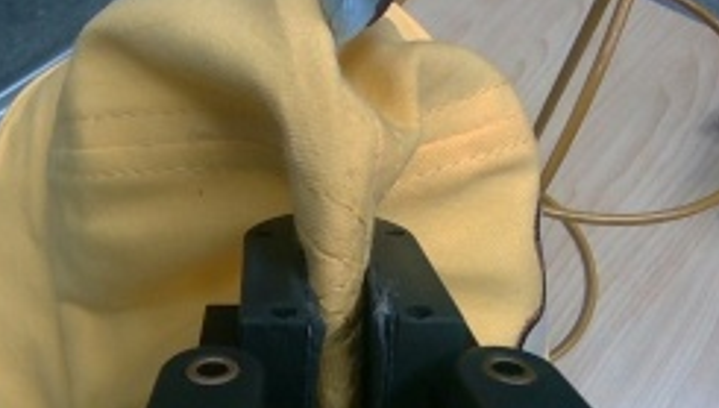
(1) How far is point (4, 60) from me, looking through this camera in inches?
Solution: 50.6 inches
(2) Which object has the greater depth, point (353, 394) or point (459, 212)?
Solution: point (459, 212)
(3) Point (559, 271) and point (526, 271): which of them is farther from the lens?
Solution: point (559, 271)
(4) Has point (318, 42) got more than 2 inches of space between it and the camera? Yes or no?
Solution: yes
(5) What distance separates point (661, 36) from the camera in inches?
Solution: 22.8 inches
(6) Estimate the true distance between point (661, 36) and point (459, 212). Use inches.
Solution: 19.9 inches
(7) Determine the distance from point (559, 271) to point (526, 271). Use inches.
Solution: 11.8 inches
